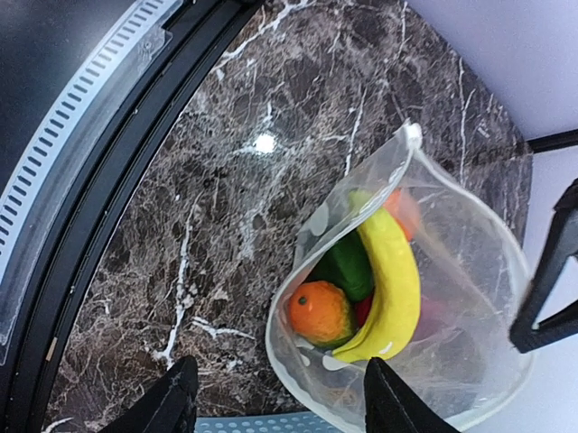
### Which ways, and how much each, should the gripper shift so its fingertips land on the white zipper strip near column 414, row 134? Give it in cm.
7.6 cm to the right; 6.0 cm up; 10.6 cm forward

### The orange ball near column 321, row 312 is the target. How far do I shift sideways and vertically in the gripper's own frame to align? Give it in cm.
3.3 cm to the right; 9.4 cm down

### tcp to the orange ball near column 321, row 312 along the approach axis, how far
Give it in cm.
13.1 cm

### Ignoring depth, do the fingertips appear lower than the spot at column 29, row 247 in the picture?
yes

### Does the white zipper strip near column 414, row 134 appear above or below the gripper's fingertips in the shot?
above

